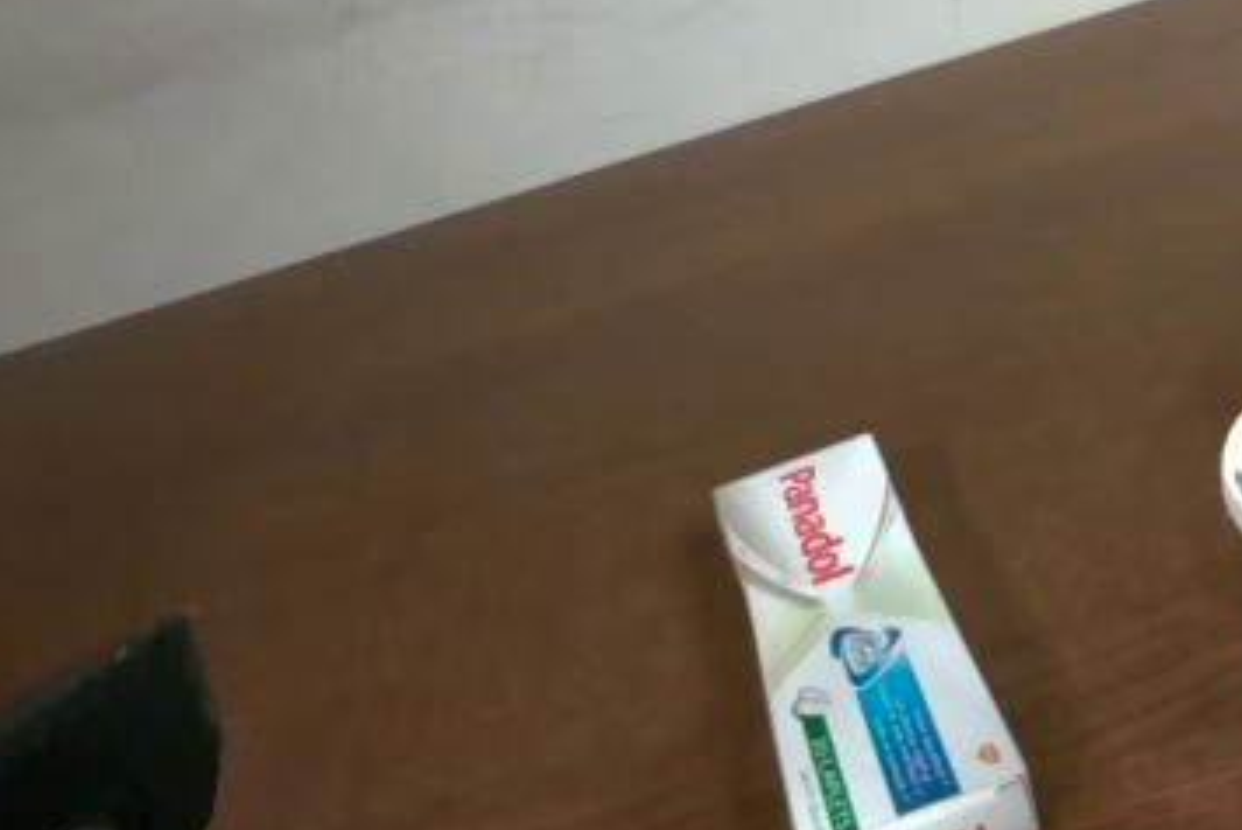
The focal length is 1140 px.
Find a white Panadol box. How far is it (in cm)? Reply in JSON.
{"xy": [897, 754], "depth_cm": 24.7}
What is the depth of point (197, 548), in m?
0.435
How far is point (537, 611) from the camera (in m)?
0.356
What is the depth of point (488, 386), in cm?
47.3
